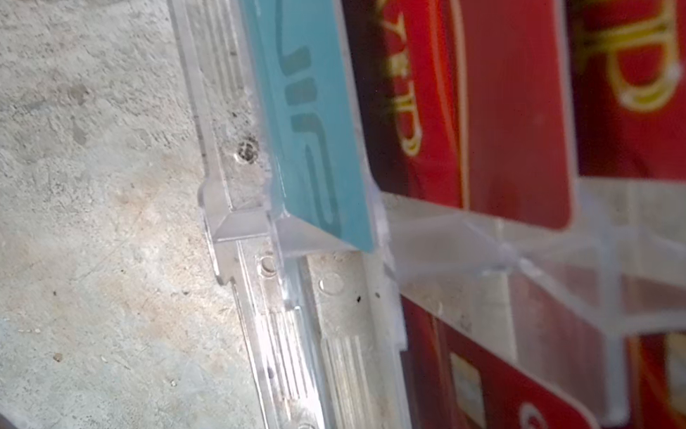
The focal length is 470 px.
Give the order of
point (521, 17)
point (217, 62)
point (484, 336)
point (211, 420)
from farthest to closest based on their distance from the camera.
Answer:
point (211, 420) → point (217, 62) → point (484, 336) → point (521, 17)

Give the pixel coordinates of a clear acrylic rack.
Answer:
(227,182)

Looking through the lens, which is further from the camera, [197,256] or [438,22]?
[197,256]

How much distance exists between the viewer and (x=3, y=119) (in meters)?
0.159

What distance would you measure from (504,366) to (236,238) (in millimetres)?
106

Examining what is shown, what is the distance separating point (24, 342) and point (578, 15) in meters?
0.206

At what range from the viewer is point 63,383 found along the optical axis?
0.182 metres

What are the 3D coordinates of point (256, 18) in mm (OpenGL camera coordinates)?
(-20, 41, -104)

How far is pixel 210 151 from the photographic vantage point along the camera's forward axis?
154 mm

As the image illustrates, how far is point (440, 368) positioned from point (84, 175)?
5.27 inches

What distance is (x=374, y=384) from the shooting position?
16.8 centimetres

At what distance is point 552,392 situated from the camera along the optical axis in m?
0.066

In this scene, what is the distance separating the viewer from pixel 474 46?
0.062 metres

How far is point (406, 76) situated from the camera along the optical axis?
0.079 metres

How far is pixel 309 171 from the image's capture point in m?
0.102

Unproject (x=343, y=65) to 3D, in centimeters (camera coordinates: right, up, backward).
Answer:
(0.0, 2.3, -7.9)

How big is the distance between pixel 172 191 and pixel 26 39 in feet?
0.220
